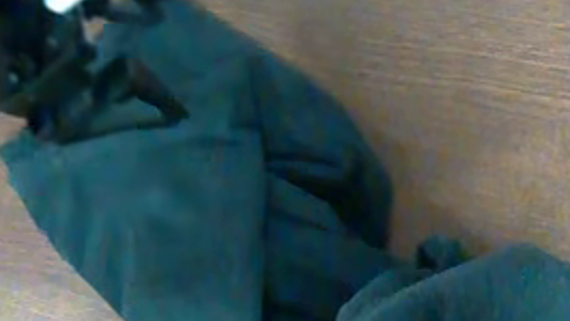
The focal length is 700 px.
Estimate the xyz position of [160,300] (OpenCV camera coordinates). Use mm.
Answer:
(-67, 77, 383)

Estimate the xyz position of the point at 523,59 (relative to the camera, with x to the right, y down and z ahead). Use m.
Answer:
(0.147, -0.062, 0.423)

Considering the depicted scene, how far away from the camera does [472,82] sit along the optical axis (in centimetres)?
42.9

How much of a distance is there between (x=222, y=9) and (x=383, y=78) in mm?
130

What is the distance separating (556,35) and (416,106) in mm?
95

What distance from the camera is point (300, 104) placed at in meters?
0.430

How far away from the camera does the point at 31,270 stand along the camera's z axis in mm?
487

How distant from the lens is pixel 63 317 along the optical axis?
18.48 inches

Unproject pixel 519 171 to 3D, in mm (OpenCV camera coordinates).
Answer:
(139, 6, 404)

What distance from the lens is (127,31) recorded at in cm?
44.4

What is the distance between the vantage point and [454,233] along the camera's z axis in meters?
0.405

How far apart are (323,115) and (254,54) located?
0.067m

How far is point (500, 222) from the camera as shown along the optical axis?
15.70 inches

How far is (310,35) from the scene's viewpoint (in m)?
0.472

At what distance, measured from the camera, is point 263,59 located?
1.489 feet

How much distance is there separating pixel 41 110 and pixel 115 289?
120mm

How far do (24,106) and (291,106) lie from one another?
0.150 metres
